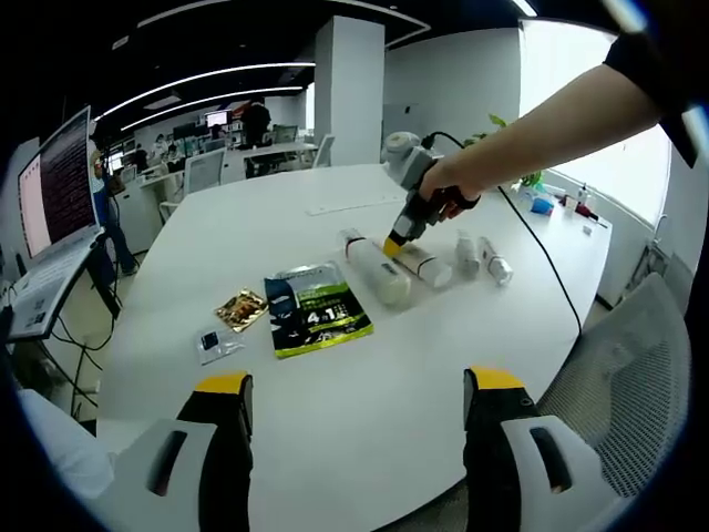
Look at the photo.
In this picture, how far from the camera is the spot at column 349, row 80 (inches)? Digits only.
89.5
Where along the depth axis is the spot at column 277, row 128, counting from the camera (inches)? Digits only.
123.5
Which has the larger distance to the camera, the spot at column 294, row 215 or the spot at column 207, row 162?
spot at column 207, row 162
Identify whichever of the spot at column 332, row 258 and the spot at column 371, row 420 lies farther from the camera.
spot at column 332, row 258
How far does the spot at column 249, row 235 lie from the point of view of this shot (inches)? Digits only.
18.6
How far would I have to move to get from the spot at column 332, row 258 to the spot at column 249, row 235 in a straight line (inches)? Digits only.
8.5
